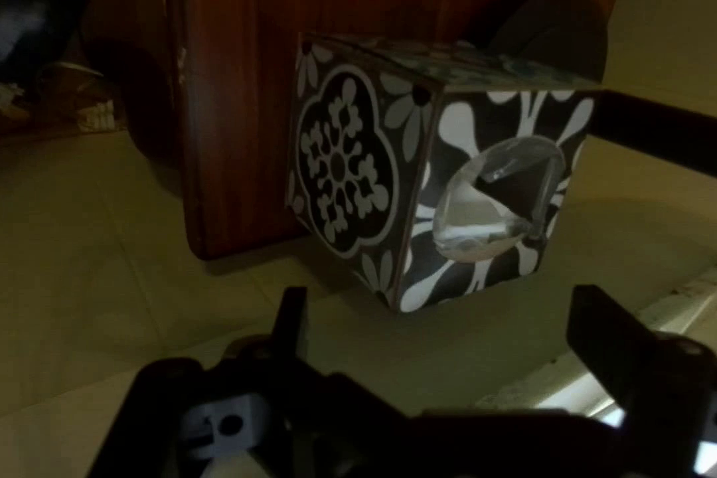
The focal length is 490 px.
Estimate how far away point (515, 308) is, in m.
0.35
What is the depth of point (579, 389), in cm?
27.2
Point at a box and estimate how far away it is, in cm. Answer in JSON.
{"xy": [437, 133], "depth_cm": 20.0}
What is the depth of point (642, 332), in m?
0.13
